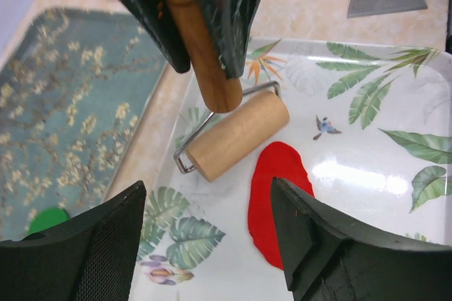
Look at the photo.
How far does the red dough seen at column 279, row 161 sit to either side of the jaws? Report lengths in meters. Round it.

0.08 right

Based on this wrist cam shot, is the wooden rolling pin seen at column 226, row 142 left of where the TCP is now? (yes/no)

No.

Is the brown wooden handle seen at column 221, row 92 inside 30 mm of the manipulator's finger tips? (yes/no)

No.

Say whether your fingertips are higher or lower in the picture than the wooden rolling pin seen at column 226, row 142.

Lower.

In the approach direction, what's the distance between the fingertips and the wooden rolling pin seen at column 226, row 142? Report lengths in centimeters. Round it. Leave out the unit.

7

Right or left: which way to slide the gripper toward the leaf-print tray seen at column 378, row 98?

right

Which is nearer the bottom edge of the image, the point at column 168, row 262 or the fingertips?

The point at column 168, row 262.

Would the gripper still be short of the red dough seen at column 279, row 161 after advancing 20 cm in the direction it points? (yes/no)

No.

